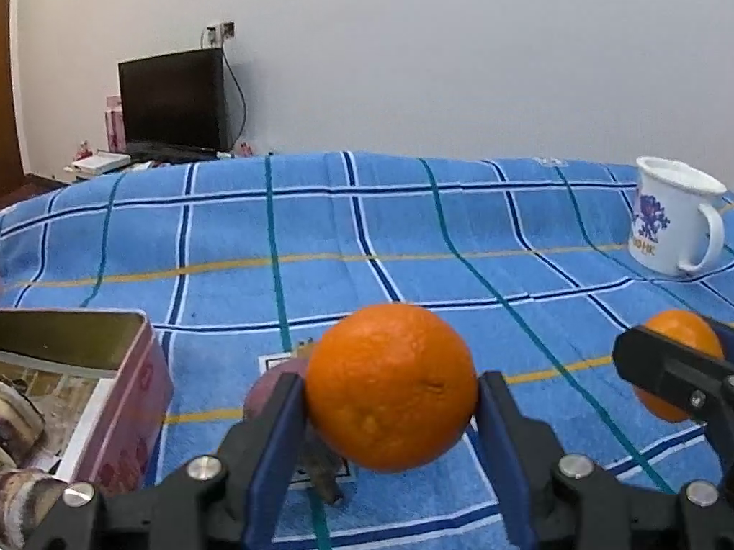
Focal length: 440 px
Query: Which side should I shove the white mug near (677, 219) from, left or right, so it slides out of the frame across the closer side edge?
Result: Left.
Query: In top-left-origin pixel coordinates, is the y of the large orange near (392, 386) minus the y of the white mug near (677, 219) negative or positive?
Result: Positive.
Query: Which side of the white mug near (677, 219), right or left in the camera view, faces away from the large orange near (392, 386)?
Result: Right.
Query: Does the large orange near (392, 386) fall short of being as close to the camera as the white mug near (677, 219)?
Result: No.
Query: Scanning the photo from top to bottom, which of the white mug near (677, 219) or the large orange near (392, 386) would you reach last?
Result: The large orange.
